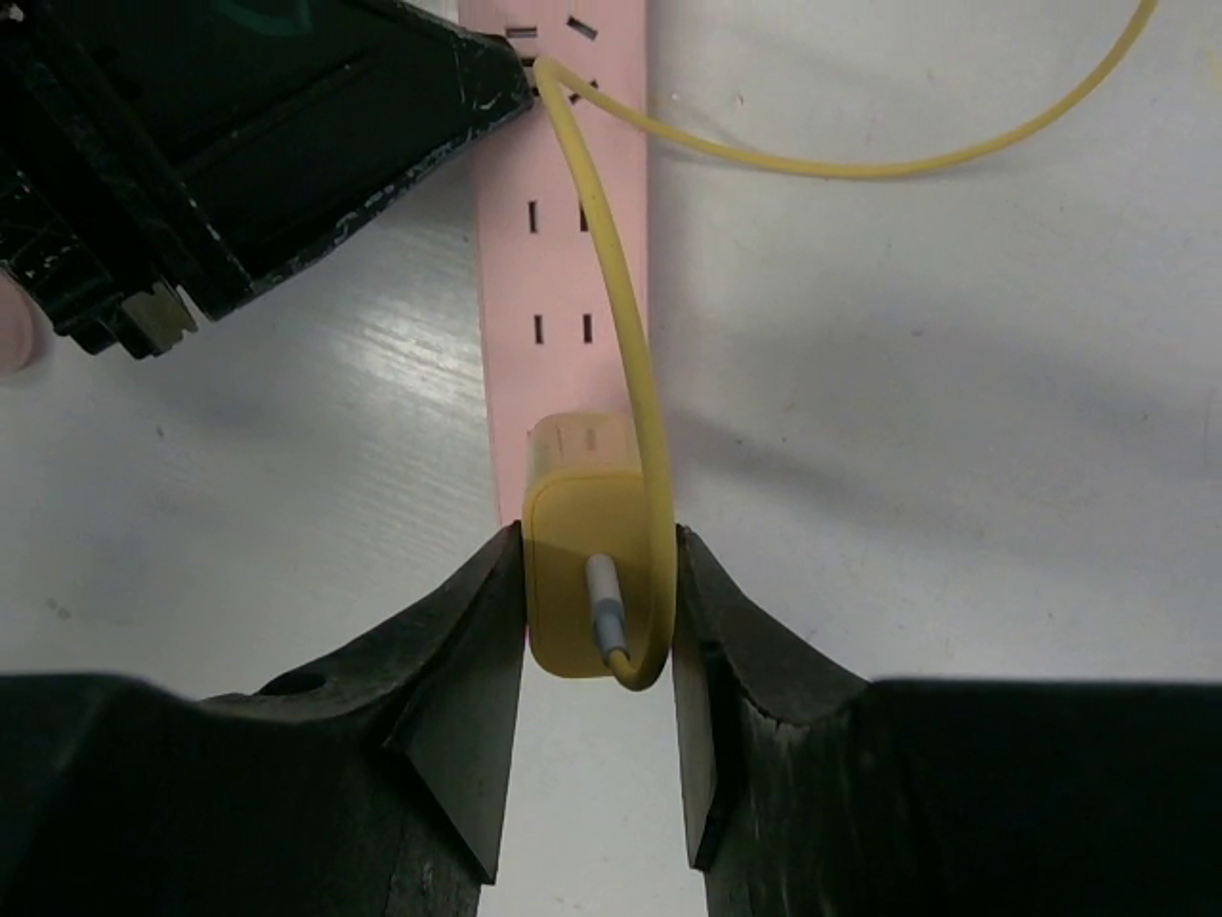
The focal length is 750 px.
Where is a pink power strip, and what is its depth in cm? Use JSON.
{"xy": [548, 335], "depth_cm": 19.4}
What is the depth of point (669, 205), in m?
0.210
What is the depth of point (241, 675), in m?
0.270
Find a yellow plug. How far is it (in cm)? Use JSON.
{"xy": [583, 511], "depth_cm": 13.5}
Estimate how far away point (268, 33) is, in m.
0.134
